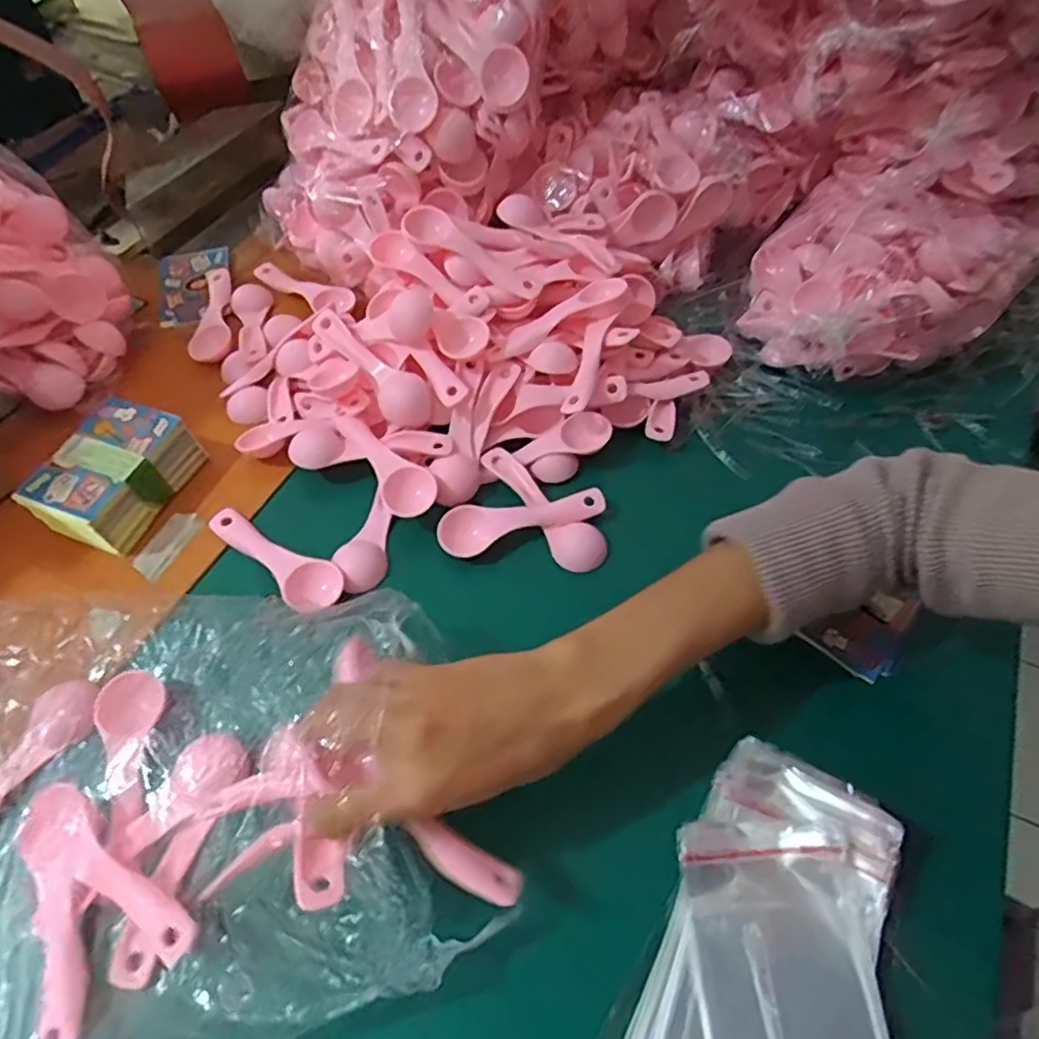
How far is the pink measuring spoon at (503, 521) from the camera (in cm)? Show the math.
Edges: (438, 542), (599, 490)
Real size across the view ≈ 11.5 cm
Size in pixels = √((599 − 438)² + (542 − 490)²) = 169 px
Focal length ≈ 660 px
Depth = focal length × real size / size in pixels = 660 × 11.5 / 169 = 44.9 cm
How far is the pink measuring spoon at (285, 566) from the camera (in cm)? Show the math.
Edges: (208, 523), (342, 595)
Real size across the view ≈ 9.8 cm
Size in pixels = √((342 − 208)² + (595 − 523)²) = 152 px
Depth = focal length × real size / size in pixels = 660 × 9.8 / 152 = 42.6 cm
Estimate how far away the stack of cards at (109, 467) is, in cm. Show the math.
Edges: (163, 411), (60, 534)
Real size across the view ≈ 10.9 cm
Size in pixels = √((163 − 60)² + (534 − 411)²) = 160 px
Depth = focal length × real size / size in pixels = 660 × 10.9 / 160 = 45.0 cm
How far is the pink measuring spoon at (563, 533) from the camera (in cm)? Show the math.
Edges: (500, 448), (590, 571)
Real size across the view ≈ 10.4 cm
Size in pixels = √((590 − 500)² + (571 − 448)²) = 152 px
Depth = focal length × real size / size in pixels = 660 × 10.4 / 152 = 45.2 cm
